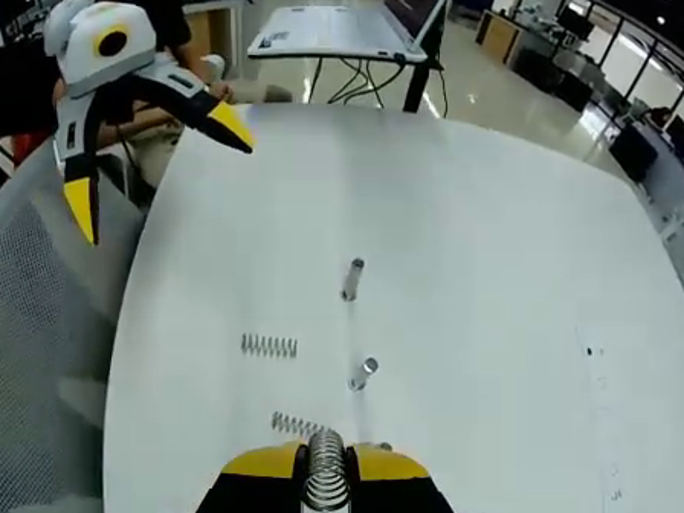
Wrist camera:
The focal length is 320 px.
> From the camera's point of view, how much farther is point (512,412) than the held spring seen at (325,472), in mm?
186mm
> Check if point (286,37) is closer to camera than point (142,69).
no
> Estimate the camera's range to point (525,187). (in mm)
516mm
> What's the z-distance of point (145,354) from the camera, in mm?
264mm
